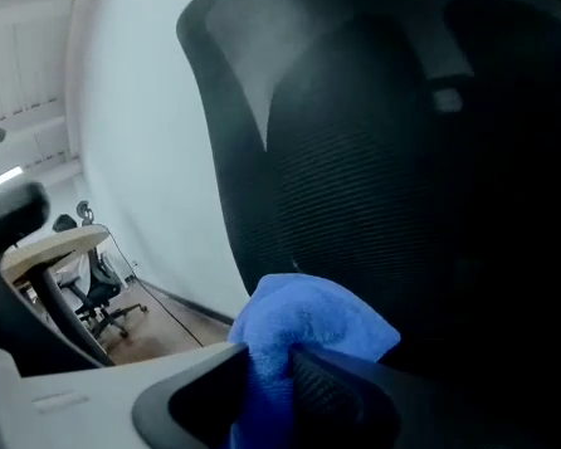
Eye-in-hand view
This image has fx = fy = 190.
Point (x=272, y=419) — depth? Answer: 7.0 centimetres
How far is it from the cloth at (x=306, y=321) over to point (x=291, y=401)? Answer: 4.7 centimetres
The cloth at (x=306, y=321) closer than 20 centimetres to the lens? Answer: Yes
When you look at this picture and think about how far things are from the camera, which would you say is nearer, point (x=342, y=376) or point (x=268, y=323)? Answer: Point (x=342, y=376)
